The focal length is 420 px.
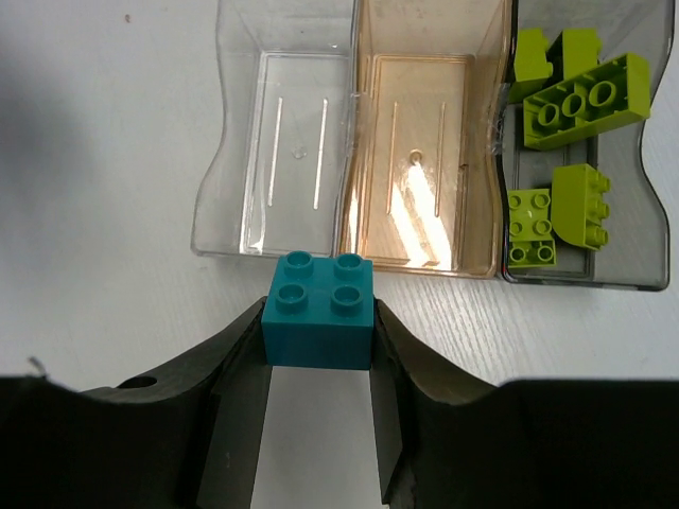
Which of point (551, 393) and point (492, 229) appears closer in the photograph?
point (551, 393)

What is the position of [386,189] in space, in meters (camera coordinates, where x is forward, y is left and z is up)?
(0.283, -0.032, 0.049)

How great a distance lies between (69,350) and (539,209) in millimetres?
334

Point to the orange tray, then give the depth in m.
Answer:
(424,127), 0.283 m

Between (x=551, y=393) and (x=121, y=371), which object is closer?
(x=551, y=393)

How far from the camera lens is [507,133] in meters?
0.276

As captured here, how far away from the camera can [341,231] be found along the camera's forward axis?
0.218 metres

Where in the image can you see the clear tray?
[284, 138]

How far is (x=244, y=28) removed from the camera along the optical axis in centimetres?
26.7

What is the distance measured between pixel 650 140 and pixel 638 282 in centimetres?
12.1

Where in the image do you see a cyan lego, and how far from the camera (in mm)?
(320, 288), 127 mm

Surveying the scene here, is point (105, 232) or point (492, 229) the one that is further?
point (105, 232)

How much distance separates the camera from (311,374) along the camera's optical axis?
11.02 inches

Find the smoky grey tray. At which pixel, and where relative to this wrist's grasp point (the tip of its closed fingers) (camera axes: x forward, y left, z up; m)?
(637, 217), offset (0.072, -0.167, 0.040)

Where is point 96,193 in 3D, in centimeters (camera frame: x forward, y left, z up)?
(30.4, 18.0, 5.0)

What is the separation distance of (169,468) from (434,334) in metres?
0.232

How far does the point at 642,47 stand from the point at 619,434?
277 millimetres

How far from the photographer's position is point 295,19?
265 mm

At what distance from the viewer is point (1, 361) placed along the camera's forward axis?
30.2 centimetres

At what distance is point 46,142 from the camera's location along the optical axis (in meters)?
0.311

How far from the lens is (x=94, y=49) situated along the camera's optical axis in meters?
0.312
